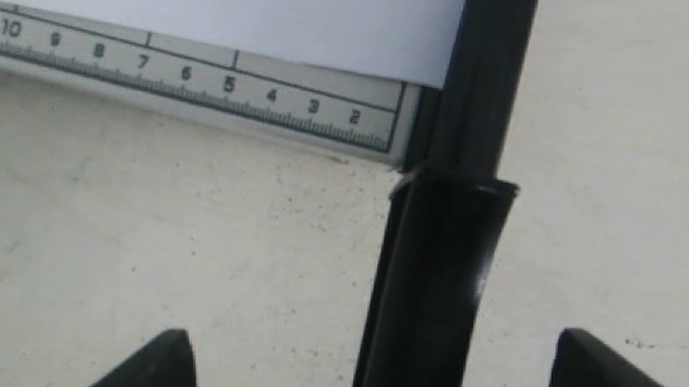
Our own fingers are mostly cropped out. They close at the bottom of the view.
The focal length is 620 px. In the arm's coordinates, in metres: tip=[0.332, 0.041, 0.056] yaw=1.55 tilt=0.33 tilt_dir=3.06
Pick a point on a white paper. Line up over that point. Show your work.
White paper: at (357, 0)
Going straight down, the gripper lands at: (376, 372)
Error right in the picture ~ -0.006 m
Error up in the picture ~ 0.079 m
Picture right, in the arm's axes = (cos(yaw), sin(yaw)) = (cos(1.55), sin(1.55)) = (0.021, 1.000)
Picture up, in the arm's axes = (-sin(yaw), cos(yaw)) = (-1.000, 0.021)
Move = error right * picture right + error up * picture up = -0.006 * (0.021, 1.000) + 0.079 * (-1.000, 0.021) = (-0.079, -0.004) m
Target = tip + move = (0.332, 0.041) + (-0.079, -0.004) = (0.253, 0.037) m
Distance to move = sqrt((-0.079)**2 + (-0.004)**2) = 0.079 m
Lined up before moving (within 0.02 m)? 0.079 >= 0.02, so no
